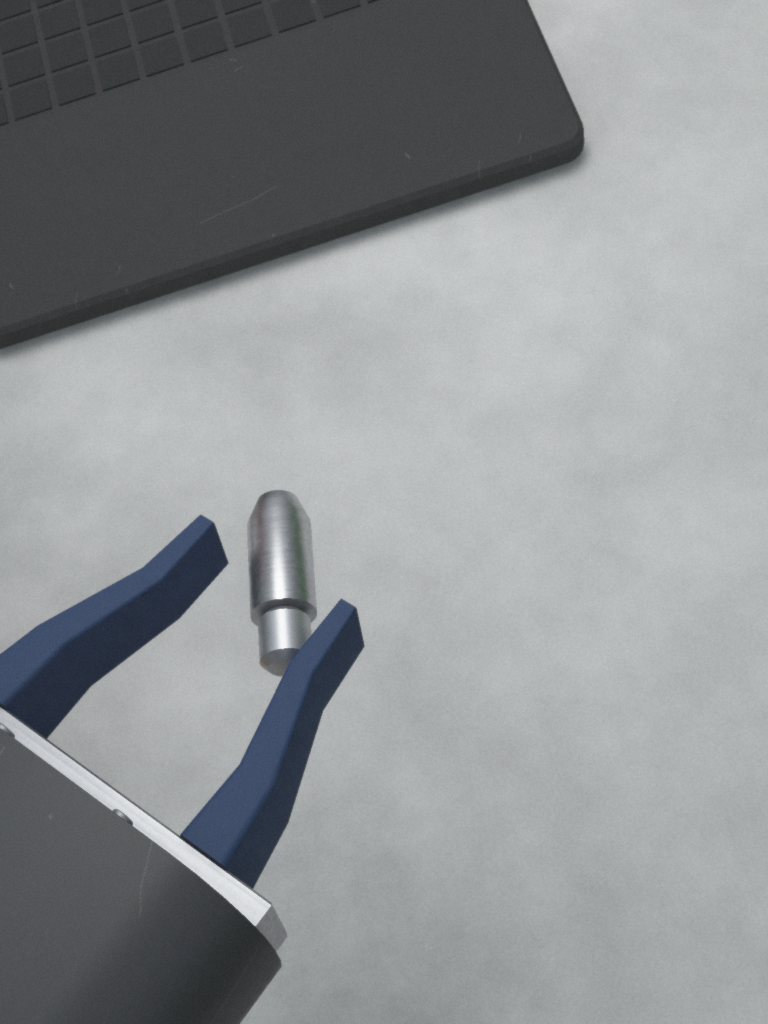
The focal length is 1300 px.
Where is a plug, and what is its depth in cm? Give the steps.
Pixel: (280, 577)
Endpoints: (249, 584), (314, 581)
Apparent span = √((314 − 249)² + (584 − 581)²) = 65 px
Actual span ≈ 1.5 cm
Depth = focal length × actual span / apparent span = 1300 × 1.5 / 65 = 30.0 cm
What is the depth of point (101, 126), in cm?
52.7
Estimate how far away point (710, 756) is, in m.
0.40
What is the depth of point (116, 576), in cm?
45.8
